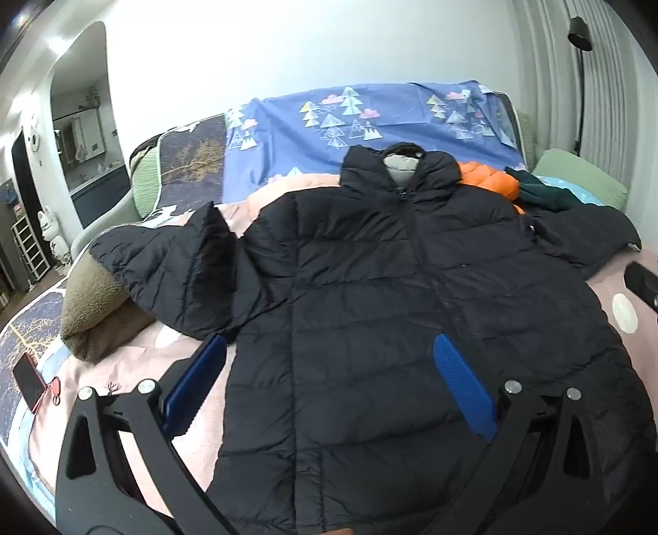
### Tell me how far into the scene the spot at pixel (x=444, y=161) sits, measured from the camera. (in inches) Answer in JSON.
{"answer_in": 15.1}

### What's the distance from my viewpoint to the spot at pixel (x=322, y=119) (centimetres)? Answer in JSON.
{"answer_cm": 97.5}

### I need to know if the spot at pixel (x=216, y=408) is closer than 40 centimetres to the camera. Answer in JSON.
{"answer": true}

